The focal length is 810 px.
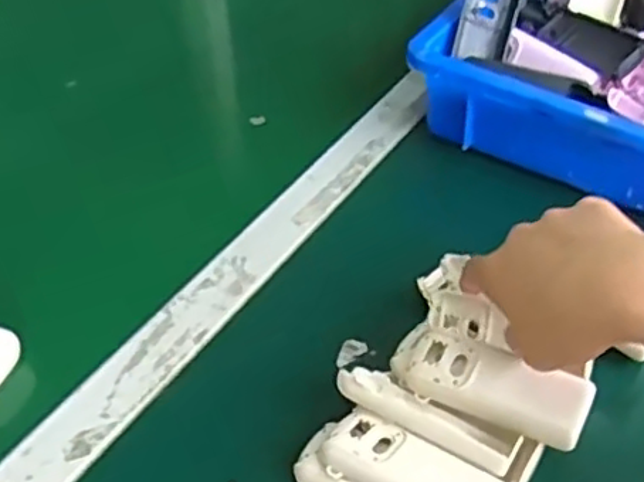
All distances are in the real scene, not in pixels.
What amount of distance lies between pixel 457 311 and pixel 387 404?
0.323 ft

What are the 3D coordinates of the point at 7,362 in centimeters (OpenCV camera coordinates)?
(-17.9, 7.3, 51.0)

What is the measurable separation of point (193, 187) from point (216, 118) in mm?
105

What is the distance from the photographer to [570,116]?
564 mm

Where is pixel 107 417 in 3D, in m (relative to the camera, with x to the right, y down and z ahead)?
(-0.119, 0.102, 0.482)

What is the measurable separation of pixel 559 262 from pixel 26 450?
1.003 feet

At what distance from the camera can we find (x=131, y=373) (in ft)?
1.651

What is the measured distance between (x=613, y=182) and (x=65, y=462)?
1.361 ft

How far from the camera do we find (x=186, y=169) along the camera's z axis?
1.231m

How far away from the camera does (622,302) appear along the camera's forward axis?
13.15 inches

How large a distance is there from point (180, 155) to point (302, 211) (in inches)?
25.65

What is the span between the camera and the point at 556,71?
627 mm

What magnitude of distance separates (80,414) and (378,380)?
16.8cm

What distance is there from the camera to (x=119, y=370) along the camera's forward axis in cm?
50.6

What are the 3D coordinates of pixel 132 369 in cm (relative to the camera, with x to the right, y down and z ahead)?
(-11.0, 7.8, 50.5)

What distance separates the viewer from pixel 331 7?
1690 mm

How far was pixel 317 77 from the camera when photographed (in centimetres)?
175.0

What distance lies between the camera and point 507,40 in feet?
2.135
